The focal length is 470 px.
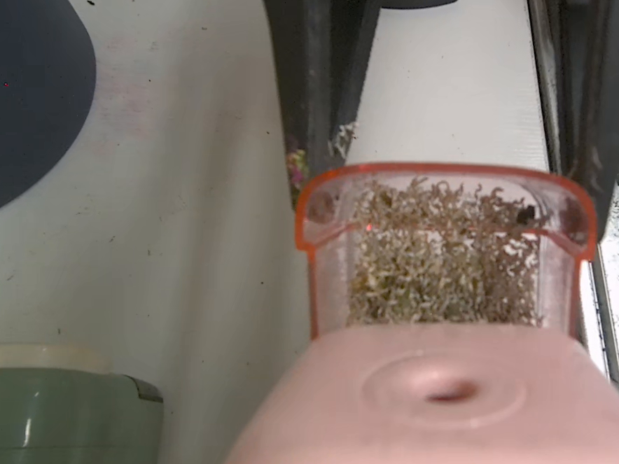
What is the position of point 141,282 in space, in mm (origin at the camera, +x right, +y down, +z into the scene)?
(-89, 27, 306)

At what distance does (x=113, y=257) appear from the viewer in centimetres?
31.5

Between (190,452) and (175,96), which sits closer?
(190,452)

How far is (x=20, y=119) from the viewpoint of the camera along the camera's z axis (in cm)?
31.0

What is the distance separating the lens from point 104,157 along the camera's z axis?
34.3 cm

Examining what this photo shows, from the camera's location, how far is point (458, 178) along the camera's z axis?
92 millimetres

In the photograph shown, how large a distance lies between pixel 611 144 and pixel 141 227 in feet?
0.93

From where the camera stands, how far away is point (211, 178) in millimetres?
325

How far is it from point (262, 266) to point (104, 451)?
11.4 cm

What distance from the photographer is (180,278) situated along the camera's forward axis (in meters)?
0.30

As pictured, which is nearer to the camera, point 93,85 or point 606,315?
point 606,315

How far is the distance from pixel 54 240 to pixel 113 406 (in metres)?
0.13

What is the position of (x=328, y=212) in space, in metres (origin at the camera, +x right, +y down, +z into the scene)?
(0.005, -0.004, 0.097)

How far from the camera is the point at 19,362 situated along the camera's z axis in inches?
8.36

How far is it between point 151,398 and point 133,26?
249 millimetres

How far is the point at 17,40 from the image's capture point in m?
0.30

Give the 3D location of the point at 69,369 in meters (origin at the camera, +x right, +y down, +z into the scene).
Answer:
(-0.087, 0.050, 0.216)

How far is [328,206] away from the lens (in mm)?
96

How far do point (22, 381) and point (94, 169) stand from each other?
0.16 meters

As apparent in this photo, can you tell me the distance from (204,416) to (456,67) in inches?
10.45
